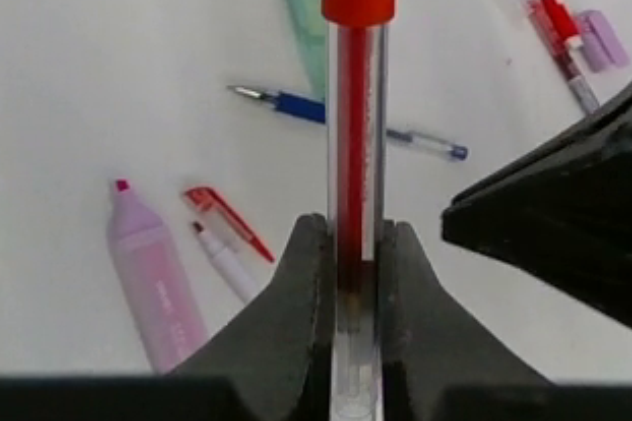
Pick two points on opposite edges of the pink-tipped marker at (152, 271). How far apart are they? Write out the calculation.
True size ≈ 2.6 cm
Edge pixels: (120, 283), (180, 262)
Size in the image = √((180 − 120)² + (283 − 262)²) = 64 px
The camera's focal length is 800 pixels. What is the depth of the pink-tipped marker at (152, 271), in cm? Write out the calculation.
Distance = focal length × true size / size in the image = 800 × 2.6 / 64 = 32.5 cm
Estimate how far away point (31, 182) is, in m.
0.33
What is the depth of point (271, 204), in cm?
38.1
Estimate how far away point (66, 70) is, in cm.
35.4
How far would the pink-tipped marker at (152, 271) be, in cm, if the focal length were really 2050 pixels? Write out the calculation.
Distance = focal length × true size / size in the image = 2050 × 2.6 / 64 = 83.3 cm
